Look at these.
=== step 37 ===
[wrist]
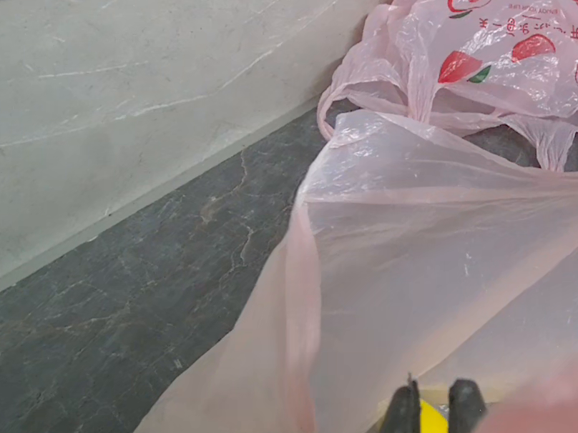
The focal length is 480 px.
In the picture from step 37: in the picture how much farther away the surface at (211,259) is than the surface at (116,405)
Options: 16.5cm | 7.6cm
7.6cm
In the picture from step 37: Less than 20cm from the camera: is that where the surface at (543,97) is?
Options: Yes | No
No
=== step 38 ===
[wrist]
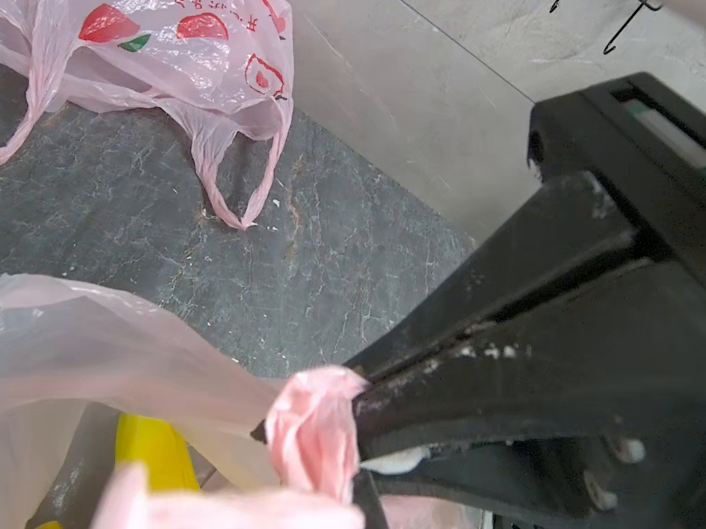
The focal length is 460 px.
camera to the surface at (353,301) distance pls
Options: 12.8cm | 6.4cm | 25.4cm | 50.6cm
50.6cm
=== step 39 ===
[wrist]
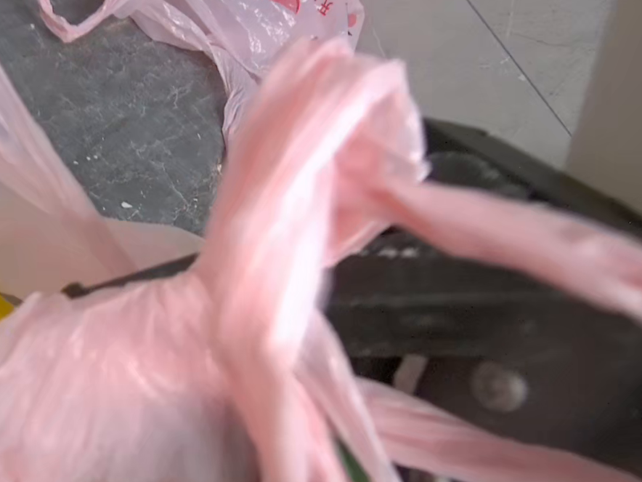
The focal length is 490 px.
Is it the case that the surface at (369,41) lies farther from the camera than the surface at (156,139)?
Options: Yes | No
Yes
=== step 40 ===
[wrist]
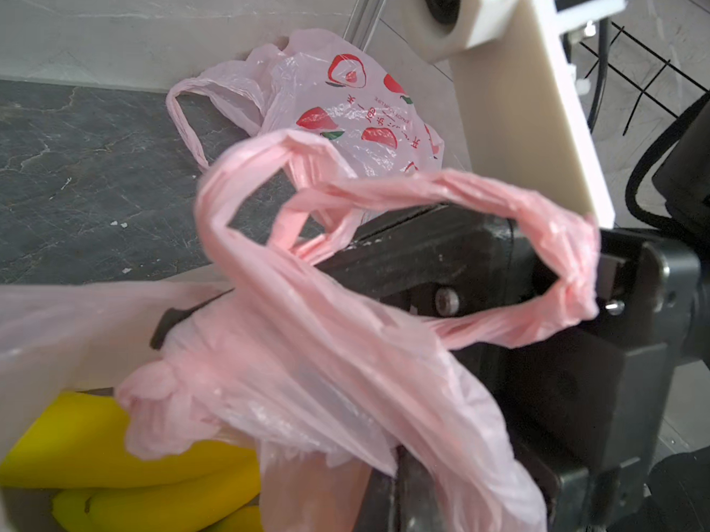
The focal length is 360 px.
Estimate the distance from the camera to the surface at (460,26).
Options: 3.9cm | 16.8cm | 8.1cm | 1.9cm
8.1cm
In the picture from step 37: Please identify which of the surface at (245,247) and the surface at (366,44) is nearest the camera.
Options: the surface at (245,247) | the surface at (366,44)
the surface at (245,247)
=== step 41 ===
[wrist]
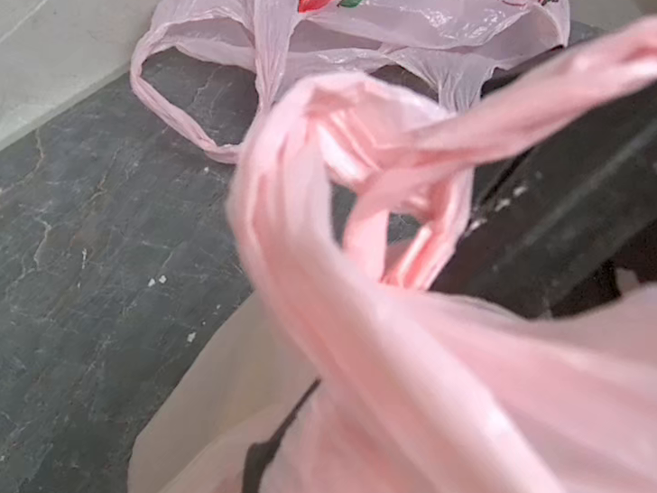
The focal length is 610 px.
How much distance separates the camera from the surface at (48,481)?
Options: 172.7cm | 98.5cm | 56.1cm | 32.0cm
32.0cm
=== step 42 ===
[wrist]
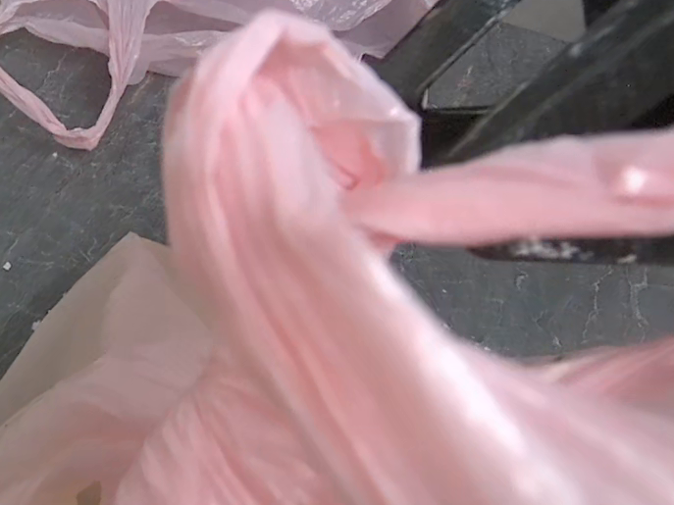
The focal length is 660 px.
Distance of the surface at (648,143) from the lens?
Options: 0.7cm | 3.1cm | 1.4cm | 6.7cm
6.7cm
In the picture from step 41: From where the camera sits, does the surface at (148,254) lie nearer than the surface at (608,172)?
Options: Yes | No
No
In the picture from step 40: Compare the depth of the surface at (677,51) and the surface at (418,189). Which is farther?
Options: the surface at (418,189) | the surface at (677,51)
the surface at (677,51)
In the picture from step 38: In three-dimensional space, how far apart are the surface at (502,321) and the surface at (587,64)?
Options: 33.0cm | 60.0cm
60.0cm
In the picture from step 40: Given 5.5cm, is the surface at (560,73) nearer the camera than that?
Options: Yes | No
No
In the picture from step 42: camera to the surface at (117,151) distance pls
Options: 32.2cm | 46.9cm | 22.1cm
46.9cm
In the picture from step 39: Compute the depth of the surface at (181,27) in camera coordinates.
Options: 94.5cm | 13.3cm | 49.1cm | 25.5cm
49.1cm
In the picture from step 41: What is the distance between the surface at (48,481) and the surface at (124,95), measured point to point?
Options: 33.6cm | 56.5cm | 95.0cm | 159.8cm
33.6cm
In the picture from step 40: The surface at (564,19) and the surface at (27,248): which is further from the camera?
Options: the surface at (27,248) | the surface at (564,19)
the surface at (27,248)
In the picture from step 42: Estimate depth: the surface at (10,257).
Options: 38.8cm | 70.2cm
38.8cm
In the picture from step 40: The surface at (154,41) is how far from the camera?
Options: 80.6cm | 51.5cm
51.5cm
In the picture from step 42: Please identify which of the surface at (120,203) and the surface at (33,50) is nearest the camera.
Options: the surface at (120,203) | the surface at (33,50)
the surface at (120,203)
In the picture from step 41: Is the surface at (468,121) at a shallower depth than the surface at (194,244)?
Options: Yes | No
Yes
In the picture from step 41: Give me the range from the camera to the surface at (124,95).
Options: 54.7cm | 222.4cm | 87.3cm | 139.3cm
54.7cm
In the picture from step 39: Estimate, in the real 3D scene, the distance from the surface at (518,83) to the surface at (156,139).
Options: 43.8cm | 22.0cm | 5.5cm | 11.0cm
43.8cm
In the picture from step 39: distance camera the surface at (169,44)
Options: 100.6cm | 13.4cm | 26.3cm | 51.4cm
51.4cm
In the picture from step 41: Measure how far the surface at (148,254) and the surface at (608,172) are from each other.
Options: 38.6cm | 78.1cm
38.6cm
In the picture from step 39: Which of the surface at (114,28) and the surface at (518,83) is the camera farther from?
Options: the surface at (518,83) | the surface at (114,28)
the surface at (518,83)
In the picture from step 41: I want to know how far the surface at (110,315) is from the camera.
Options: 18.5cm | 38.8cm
38.8cm
